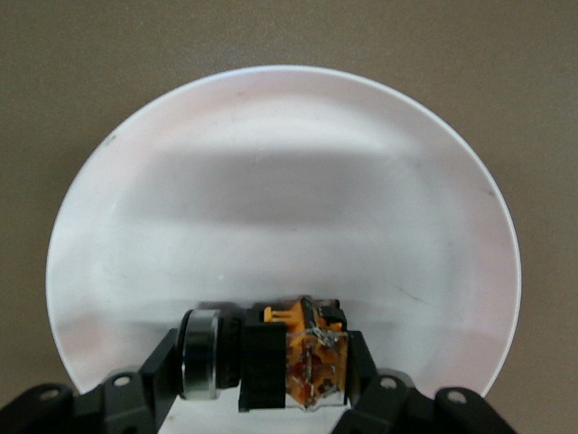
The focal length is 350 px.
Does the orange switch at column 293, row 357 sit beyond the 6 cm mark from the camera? yes
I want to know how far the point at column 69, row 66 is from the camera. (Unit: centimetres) Its depth is about 13.0 cm.
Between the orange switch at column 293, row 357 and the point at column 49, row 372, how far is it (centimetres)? Roughly 12.0 cm in a straight line.
